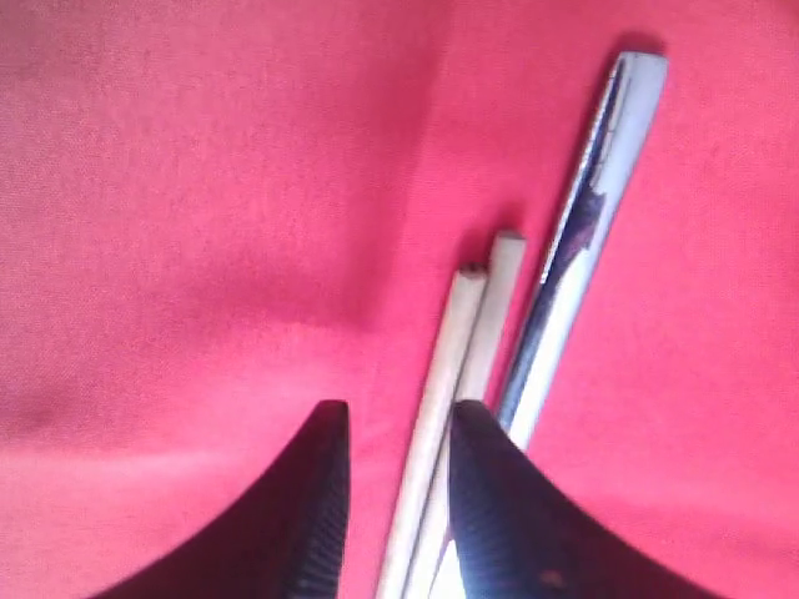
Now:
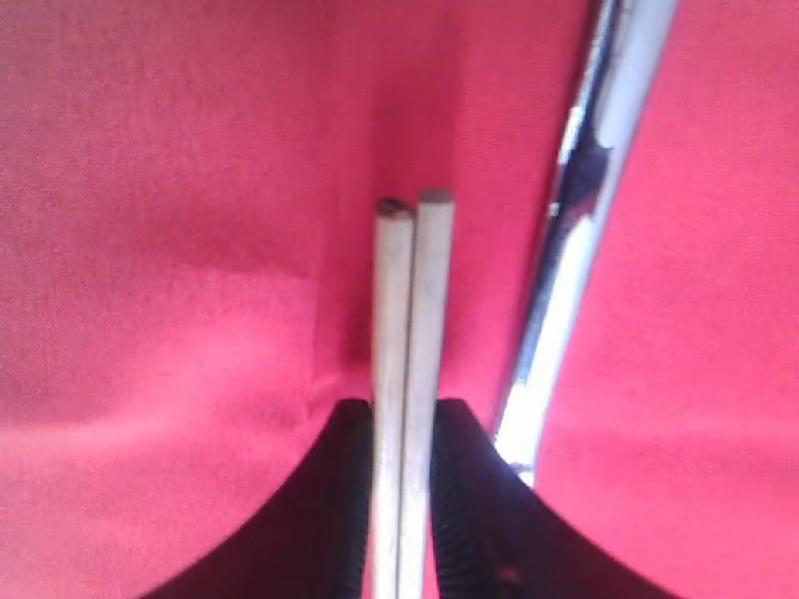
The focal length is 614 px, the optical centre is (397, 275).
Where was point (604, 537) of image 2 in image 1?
out of view
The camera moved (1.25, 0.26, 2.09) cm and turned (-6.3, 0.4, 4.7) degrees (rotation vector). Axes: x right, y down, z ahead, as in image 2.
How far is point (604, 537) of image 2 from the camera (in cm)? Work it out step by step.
Same point in image 1: out of view, so can't triangulate
Depth ≈ 16.0 cm
